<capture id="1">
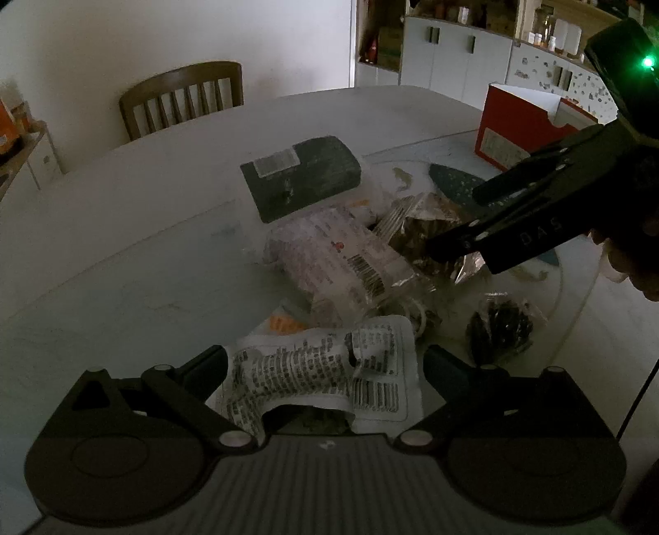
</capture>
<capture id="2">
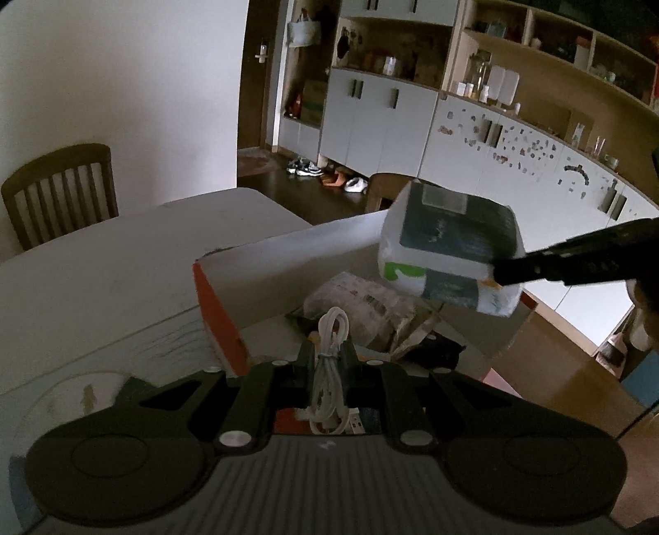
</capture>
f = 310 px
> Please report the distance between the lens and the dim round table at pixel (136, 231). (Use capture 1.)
27 cm
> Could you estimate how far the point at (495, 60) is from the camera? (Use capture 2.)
143 cm
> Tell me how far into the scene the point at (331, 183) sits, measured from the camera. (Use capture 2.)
250 cm
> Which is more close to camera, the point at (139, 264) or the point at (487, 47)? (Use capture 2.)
the point at (139, 264)
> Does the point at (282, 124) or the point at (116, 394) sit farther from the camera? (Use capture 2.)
the point at (282, 124)
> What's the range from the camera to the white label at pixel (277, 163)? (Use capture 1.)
21 cm
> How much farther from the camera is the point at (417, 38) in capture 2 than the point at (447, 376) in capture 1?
160 cm
